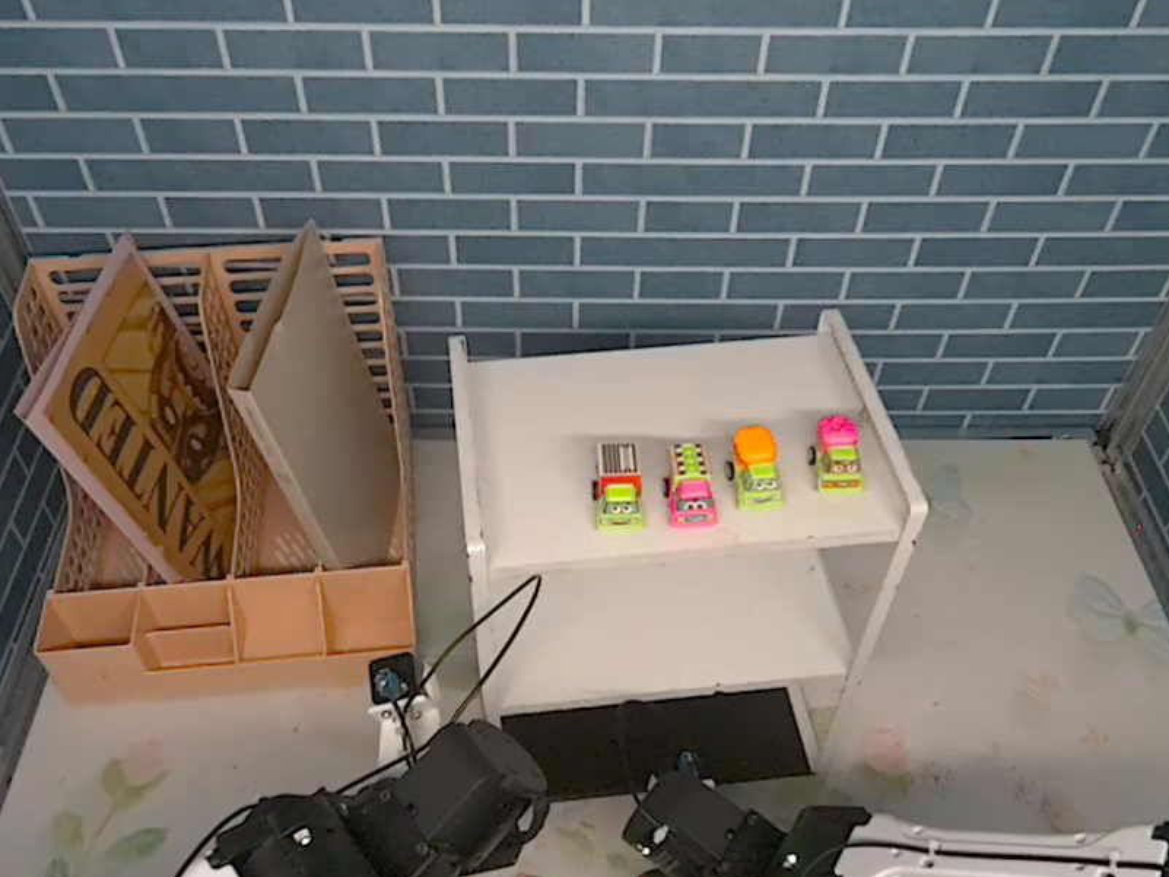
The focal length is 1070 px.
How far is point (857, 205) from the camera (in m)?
1.042
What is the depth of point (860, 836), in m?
0.624
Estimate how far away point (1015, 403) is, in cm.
124.8
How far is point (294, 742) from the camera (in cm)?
98.9
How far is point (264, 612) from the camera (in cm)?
99.3
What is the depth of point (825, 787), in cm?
96.2
